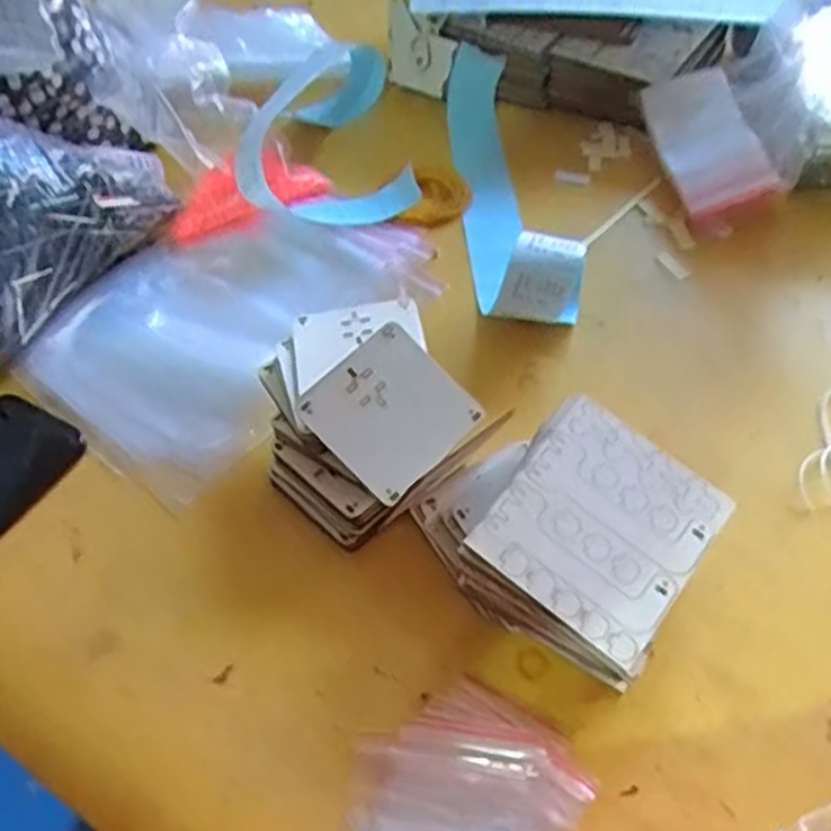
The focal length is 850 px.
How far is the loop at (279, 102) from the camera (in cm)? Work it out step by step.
Edge pixels: (311, 54), (396, 216)
Real span ≈ 14.1 cm
Apparent span = √((396 − 311)² + (216 − 54)²) = 183 px
Depth = focal length × real span / apparent span = 850 × 14.1 / 183 = 65.5 cm
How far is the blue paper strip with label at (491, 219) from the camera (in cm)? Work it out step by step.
Edge pixels: (491, 55), (539, 322)
Real span ≈ 19.5 cm
Apparent span = √((539 − 491)² + (322 − 55)²) = 271 px
Depth = focal length × real span / apparent span = 850 × 19.5 / 271 = 61.2 cm
